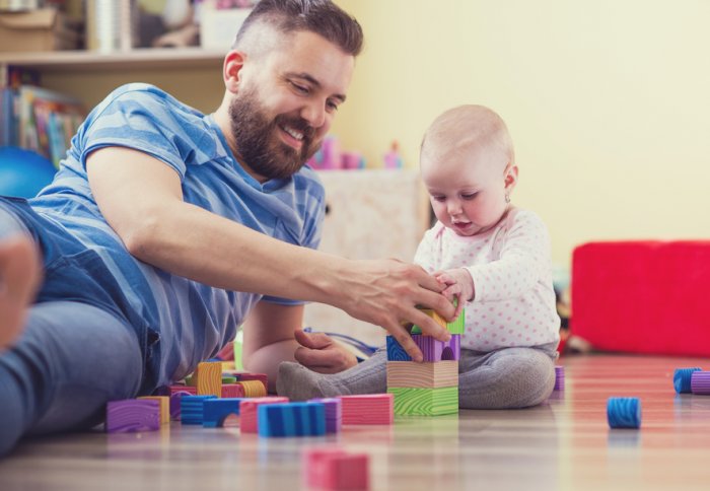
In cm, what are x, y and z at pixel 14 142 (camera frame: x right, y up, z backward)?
(-122, 37, -338)

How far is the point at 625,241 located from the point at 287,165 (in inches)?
75.3

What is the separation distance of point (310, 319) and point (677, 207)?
145 cm

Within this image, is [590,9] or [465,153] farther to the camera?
[590,9]

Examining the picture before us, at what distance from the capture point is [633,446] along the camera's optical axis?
1.13 metres

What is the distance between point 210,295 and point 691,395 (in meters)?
0.93

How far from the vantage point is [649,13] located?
3.57 metres

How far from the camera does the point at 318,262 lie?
4.43ft

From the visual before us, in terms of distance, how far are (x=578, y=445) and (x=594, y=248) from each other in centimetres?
226

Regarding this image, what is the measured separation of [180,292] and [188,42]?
7.34ft

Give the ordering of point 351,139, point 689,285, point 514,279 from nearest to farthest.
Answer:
point 514,279 → point 689,285 → point 351,139

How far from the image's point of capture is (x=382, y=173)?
3.27 metres

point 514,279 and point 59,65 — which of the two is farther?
point 59,65

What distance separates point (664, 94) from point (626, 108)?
0.49ft

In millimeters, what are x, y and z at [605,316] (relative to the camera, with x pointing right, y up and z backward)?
(869, -245, -3283)

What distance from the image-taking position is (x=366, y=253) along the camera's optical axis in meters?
3.28

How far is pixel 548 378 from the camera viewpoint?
159cm

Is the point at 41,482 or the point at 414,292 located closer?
the point at 41,482

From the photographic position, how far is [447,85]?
3.70m

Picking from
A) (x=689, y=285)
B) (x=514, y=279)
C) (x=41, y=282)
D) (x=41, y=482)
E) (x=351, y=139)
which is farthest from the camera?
(x=351, y=139)

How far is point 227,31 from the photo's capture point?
11.2ft

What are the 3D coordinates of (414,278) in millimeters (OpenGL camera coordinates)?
(86, -48, -1371)

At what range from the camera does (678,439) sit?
1.20 metres
